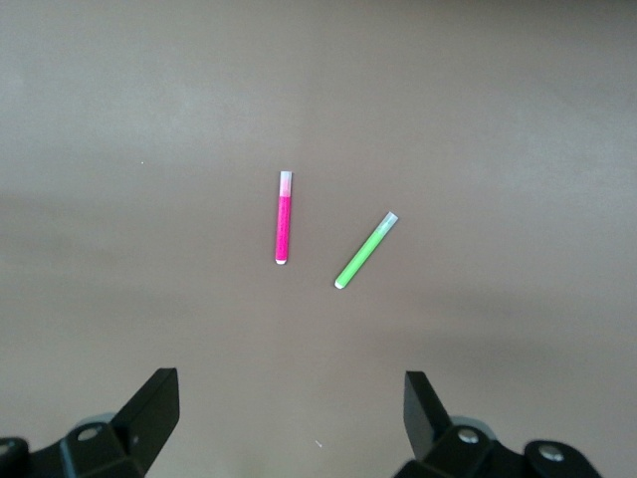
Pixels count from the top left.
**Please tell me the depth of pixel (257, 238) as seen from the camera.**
~56.5 centimetres

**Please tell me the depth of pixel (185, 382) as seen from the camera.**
~60.4 centimetres

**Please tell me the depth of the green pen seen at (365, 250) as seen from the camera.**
~55.1 centimetres

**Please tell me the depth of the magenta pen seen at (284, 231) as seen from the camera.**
~55.4 centimetres

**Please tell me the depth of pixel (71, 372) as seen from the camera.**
~61.0 centimetres

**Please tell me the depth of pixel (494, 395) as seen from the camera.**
~58.4 centimetres

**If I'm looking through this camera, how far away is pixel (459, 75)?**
~52.1 centimetres

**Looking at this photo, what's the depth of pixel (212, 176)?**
~55.5 centimetres

